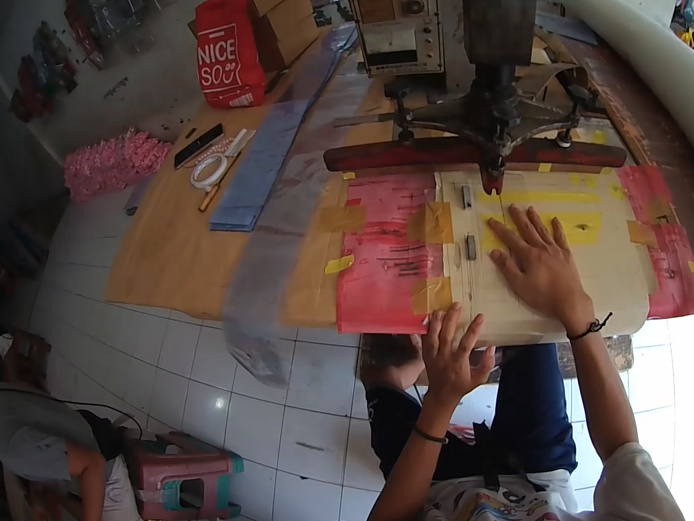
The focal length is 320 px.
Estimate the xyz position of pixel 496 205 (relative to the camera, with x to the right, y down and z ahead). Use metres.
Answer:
(0.223, -0.085, 0.432)

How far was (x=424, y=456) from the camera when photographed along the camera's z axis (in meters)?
0.375

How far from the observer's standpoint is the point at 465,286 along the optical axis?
38.7cm

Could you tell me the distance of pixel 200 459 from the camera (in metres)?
0.932

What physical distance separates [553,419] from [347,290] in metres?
0.396

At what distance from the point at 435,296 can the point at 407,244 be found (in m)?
0.087

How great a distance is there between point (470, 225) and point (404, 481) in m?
0.387

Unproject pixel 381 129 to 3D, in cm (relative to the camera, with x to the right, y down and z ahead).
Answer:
(6.2, -25.7, 58.0)

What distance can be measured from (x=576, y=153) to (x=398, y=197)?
29.3 centimetres

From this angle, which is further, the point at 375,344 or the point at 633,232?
the point at 375,344

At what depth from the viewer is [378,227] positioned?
0.465 m

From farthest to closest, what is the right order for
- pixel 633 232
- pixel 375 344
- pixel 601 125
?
pixel 375 344 > pixel 601 125 > pixel 633 232

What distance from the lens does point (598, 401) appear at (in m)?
0.263

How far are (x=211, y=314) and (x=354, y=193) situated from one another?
0.303 m

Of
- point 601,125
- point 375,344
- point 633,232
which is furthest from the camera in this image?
point 375,344

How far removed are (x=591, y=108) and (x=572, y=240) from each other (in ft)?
1.294

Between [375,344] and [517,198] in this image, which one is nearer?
[517,198]

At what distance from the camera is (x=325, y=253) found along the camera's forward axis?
0.466m

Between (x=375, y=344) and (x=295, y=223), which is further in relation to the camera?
(x=375, y=344)

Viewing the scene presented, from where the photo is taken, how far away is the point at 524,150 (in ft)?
1.294

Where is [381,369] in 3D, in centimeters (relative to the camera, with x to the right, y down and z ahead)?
(8.3, 27.9, 77.0)

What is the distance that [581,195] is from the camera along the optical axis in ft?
1.292

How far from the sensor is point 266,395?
125.1 cm
